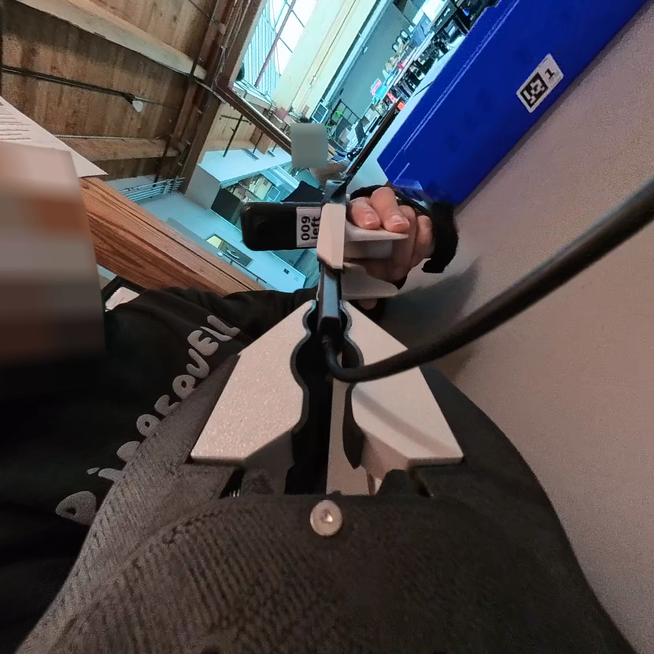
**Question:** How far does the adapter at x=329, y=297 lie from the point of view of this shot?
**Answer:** About 12.3 cm

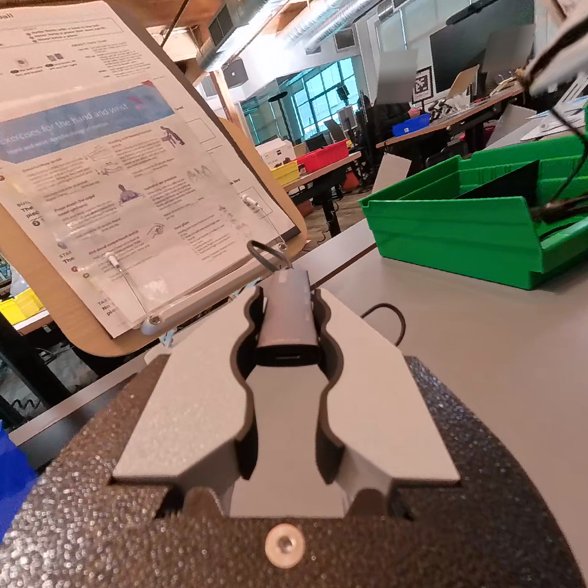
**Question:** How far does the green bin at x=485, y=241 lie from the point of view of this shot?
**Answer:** About 36.1 cm

